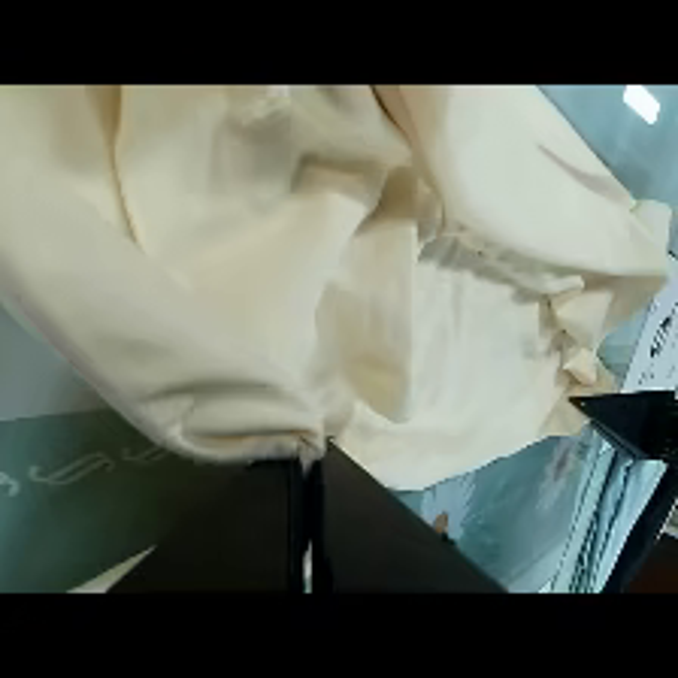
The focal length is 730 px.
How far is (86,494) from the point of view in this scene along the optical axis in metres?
0.241

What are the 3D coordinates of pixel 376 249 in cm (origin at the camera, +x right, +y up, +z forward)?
(2.5, 4.2, 30.3)

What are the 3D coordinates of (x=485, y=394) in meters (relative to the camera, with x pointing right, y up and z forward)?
(0.117, -0.031, 0.502)

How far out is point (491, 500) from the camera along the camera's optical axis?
1.986ft

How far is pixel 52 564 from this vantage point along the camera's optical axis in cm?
23.9

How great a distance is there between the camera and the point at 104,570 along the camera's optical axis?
25.9 centimetres

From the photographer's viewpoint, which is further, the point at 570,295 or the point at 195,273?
the point at 570,295

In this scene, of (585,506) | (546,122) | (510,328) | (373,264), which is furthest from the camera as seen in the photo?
(585,506)

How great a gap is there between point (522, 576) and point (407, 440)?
0.442 meters

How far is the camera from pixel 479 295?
44.0 centimetres

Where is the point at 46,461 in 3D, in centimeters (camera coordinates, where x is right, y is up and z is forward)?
(-8.3, -3.4, 22.4)

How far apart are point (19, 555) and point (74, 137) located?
0.130m

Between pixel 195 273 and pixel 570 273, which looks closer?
pixel 195 273

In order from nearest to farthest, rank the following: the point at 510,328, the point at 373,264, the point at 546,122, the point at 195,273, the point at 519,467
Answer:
the point at 195,273, the point at 373,264, the point at 546,122, the point at 510,328, the point at 519,467

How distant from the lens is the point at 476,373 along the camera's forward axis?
1.570 ft

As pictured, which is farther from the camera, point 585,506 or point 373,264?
point 585,506

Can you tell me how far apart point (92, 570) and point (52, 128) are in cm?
15.3

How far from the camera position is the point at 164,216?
0.695ft

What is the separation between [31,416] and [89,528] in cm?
5.3

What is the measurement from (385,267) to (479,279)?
142mm

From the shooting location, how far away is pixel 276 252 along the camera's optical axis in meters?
0.250

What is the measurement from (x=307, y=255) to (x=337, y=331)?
0.187 ft

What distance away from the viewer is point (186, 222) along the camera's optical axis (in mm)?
220
